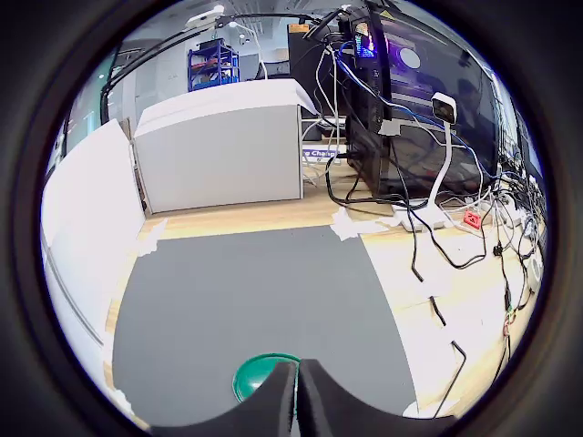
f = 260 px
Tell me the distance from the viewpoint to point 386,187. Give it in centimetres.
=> 46.4
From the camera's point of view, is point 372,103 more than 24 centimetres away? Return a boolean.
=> True
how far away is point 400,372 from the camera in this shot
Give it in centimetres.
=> 20.0
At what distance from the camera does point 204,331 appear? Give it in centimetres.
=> 26.4
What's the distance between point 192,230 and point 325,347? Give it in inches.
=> 12.3
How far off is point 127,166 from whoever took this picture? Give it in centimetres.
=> 38.0
